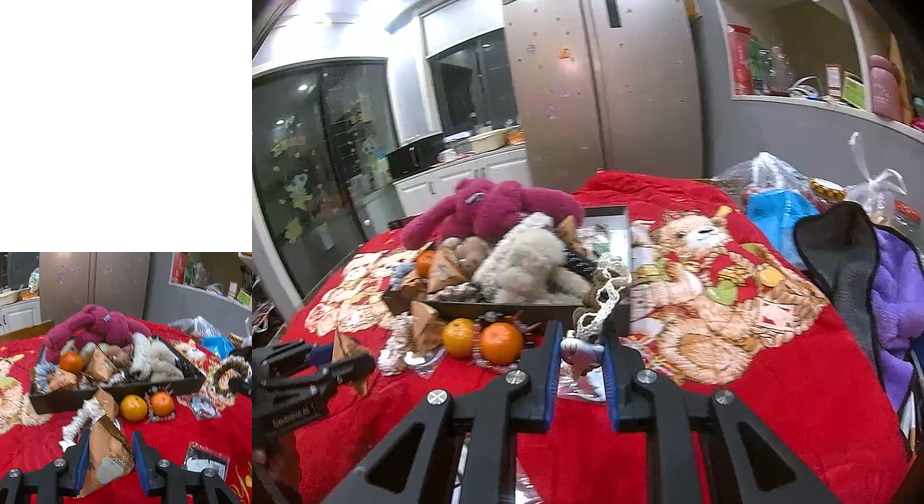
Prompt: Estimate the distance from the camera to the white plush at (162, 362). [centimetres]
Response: 24.5 cm.

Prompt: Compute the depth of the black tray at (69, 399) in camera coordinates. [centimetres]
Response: 20.2 cm.

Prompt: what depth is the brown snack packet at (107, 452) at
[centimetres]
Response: 9.0 cm.

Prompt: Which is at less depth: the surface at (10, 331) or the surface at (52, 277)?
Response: The surface at (52, 277).

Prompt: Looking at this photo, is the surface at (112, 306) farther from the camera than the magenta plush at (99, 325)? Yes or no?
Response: Yes.

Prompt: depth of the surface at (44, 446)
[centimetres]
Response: 16.1 cm.

